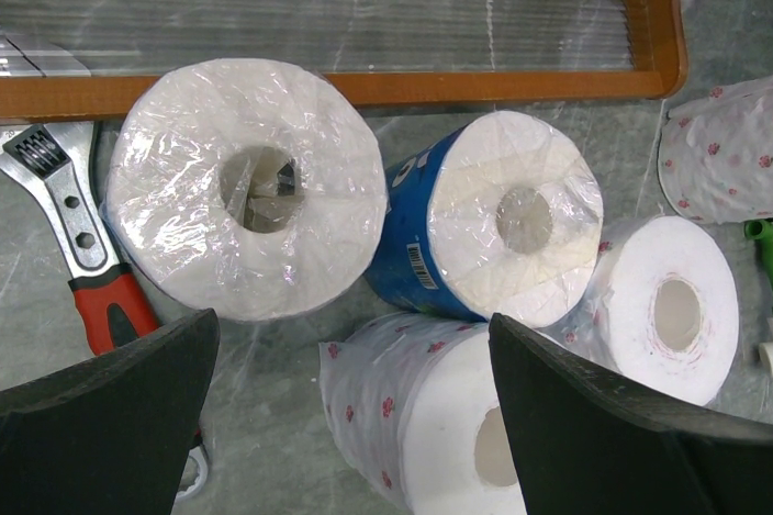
Q: If a tool must reach the flowered roll at 423,423 from the side facing the red-handled wrench at 82,231, is that right or left, from the camera's view?
A: left
Q: If every pixel's x is replaced by image width minus x, does the red-handled wrench at 82,231 then sit to the left or right of the blue roll at 489,220?
A: right
